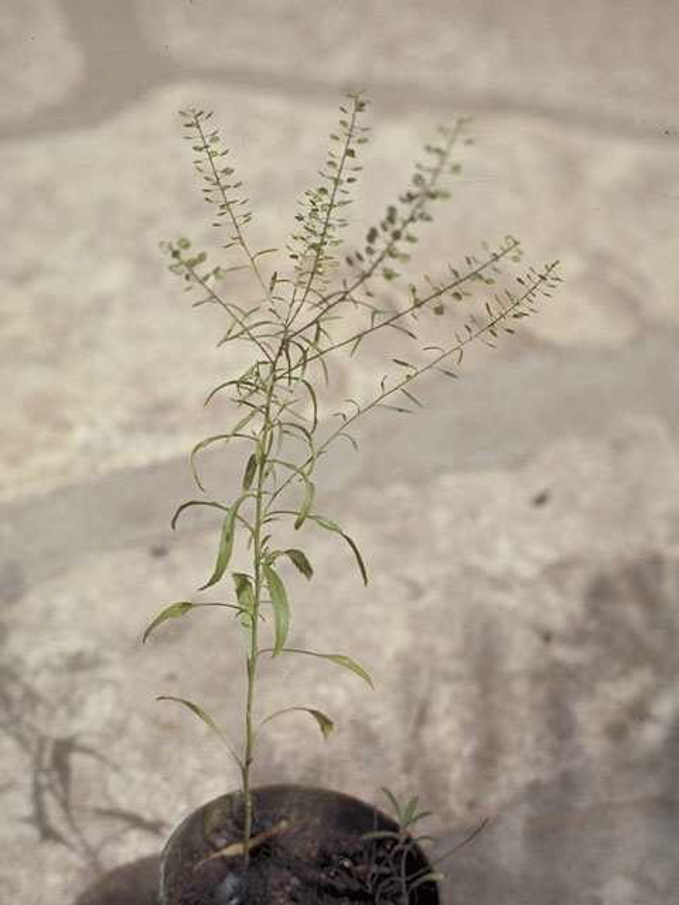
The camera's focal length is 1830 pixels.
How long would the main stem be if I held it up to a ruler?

8.1in.

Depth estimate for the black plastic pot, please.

30.1in.

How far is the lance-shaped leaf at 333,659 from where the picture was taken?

27.6in.

